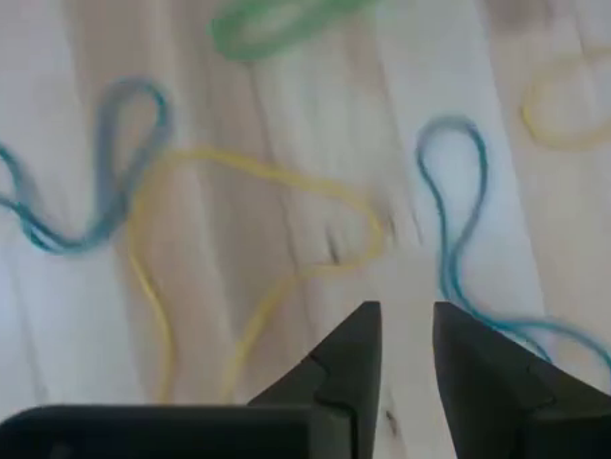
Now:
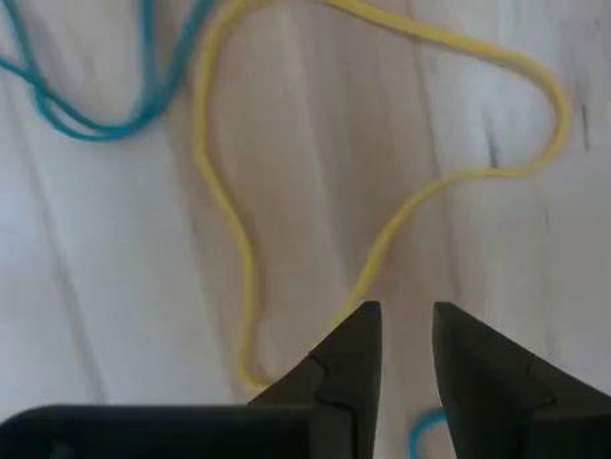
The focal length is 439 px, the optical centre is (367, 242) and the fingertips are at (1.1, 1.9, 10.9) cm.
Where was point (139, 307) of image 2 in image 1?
[87, 372]
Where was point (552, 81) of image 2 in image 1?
[368, 209]
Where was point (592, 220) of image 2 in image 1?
[405, 295]
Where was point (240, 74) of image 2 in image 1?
[163, 207]
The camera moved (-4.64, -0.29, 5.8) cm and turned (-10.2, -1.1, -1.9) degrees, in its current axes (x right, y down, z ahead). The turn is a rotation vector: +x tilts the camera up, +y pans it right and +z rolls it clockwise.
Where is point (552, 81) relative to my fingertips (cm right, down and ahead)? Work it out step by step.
In image 1: (368, 209)
Lens distortion: small
With the camera's turn undone = (368, 209) rotated by (10.2, 1.1, 1.9) degrees = (379, 129)
Shift in x = 379 − 552 = -173 px
Pixels from centre = 379 − 367 = 12 px
Depth = (focal length × move right − pixels from centre × move ahead) ÷ shift = (439 × (-4.64) − 12 × 5.8) ÷ (-173) = (-2036.96 − 69.6) ÷ (-173) = -2106.56 ÷ (-173) = 12.2 cm
Right of the camera = (x − centre x) × depth ÷ focal length = (552 − 367) × 12.2 ÷ 439 = 5.1 cm
Down from the camera = (y − centre y) × depth ÷ focal length = (81 − 242) × 12.2 ÷ 439 = -4.5 cm
From the fingertips = (right, down, depth) − fingertips = (5.1, -4.5, 12.2) − (1.1, 1.9, 10.9) = (4.0, -6.4, 1.3) cm
Would the fingertips close on that exact spot? no
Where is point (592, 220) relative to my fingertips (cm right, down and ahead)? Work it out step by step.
In image 1: (405, 295)
Lens distortion: small
With the camera's turn undone = (405, 295) rotated by (10.2, 1.1, 1.9) degrees = (413, 218)
Shift in x = 413 − 592 = -179 px
Pixels from centre = 413 − 367 = 46 px
Depth = (focal length × move right − pixels from centre × move ahead) ÷ shift = (439 × (-4.64) − 46 × 5.8) ÷ (-179) = (-2036.96 − 266.8) ÷ (-179) = -2303.76 ÷ (-179) = 12.9 cm
Right of the camera = (x − centre x) × depth ÷ focal length = (592 − 367) × 12.9 ÷ 439 = 6.6 cm
Down from the camera = (y − centre y) × depth ÷ focal length = (220 − 242) × 12.9 ÷ 439 = -0.6 cm
From the fingertips = (right, down, depth) − fingertips = (6.6, -0.6, 12.9) − (1.1, 1.9, 10.9) = (5.5, -2.5, 2.0) cm
Would the fingertips close on that exact spot? no
